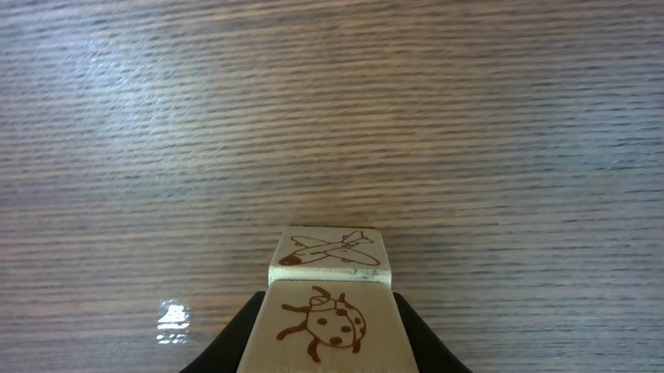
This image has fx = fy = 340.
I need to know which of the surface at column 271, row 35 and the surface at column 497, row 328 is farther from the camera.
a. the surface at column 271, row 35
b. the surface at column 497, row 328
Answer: b
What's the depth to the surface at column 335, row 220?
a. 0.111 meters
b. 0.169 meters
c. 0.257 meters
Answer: a
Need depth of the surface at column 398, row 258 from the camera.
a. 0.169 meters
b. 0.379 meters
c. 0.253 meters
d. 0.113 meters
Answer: d
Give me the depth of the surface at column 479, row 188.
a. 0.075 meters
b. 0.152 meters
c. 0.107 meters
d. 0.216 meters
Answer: c
